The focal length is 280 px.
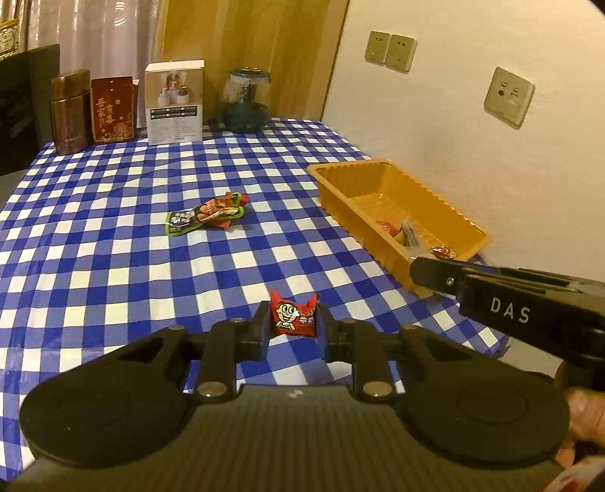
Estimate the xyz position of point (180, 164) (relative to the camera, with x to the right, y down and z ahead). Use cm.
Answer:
(-22.8, -15.0, 52.1)

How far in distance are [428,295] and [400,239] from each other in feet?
0.329

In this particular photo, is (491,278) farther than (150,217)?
No

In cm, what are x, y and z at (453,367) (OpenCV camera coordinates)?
(4.3, 3.5, 6.2)

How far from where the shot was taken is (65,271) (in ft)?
0.898

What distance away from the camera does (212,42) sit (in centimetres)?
57.6

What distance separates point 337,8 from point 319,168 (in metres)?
0.593

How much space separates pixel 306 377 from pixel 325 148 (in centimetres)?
57.9

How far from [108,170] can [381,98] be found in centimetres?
64.6

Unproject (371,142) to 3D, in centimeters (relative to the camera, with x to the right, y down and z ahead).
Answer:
(20.0, -25.1, 68.9)

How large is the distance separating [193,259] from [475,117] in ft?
1.747

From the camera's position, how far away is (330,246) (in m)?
0.403

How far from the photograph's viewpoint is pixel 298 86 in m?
0.763

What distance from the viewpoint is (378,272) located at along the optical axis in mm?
377

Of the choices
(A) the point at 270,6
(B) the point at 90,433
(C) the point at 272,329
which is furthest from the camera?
(A) the point at 270,6

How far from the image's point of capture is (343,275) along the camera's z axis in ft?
1.191

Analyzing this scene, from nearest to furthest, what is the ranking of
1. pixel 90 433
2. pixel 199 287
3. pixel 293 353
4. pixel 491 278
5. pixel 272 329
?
pixel 90 433 → pixel 491 278 → pixel 272 329 → pixel 293 353 → pixel 199 287

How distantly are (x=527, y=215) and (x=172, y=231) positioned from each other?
0.560 m

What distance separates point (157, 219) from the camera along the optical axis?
1.271 ft

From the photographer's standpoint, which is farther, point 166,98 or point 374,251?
point 166,98

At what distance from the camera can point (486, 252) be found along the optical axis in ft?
1.443

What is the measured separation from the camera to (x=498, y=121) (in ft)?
1.204

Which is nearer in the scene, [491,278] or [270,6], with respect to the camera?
[491,278]
